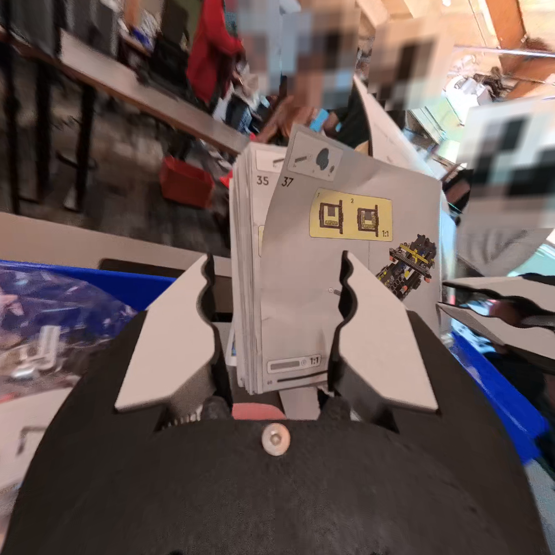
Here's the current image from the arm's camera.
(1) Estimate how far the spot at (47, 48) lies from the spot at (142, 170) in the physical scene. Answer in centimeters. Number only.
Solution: 155.7
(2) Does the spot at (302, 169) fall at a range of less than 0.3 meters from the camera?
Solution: Yes.
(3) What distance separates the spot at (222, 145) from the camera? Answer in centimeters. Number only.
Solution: 135.4
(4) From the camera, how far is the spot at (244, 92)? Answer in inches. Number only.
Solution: 119.9
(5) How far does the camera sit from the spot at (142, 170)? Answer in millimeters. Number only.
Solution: 2250
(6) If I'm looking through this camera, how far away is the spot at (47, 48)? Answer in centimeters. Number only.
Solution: 80.0
